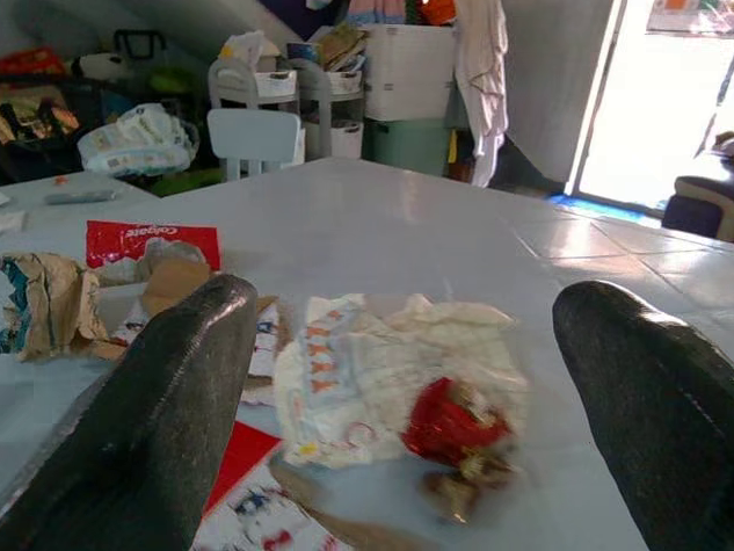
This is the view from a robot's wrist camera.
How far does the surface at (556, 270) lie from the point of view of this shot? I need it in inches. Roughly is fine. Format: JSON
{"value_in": 18}
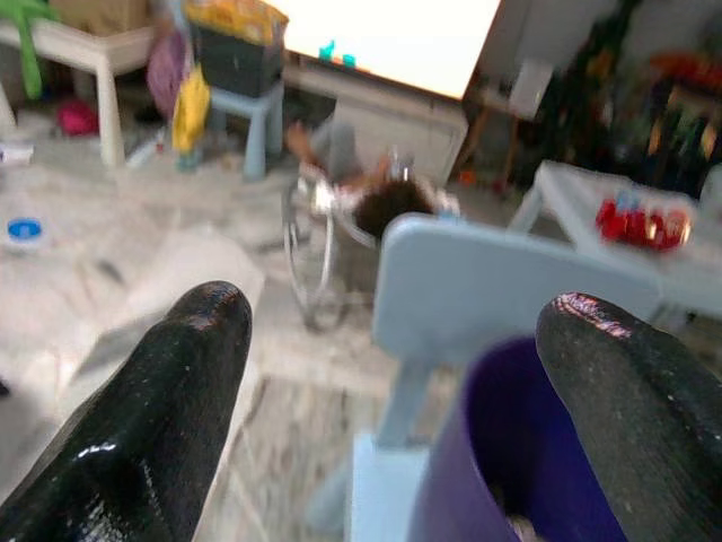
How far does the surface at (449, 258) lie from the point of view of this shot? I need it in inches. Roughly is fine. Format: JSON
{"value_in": 20}
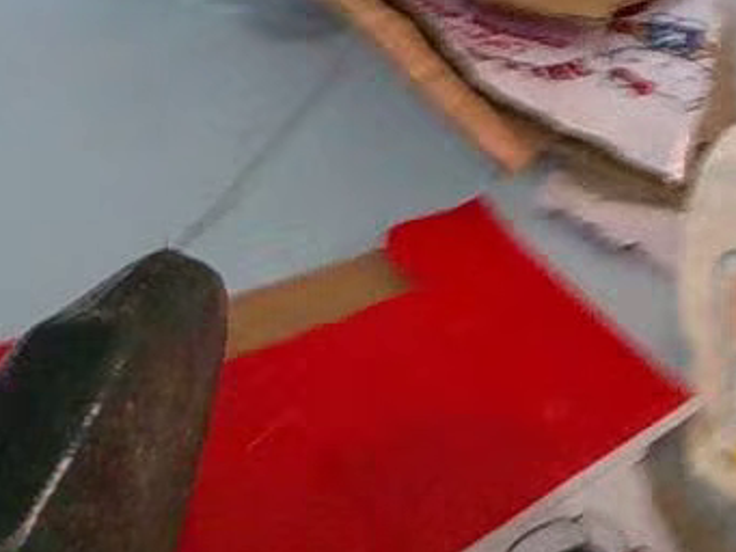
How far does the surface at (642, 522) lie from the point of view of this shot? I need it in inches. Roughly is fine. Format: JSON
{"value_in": 4}
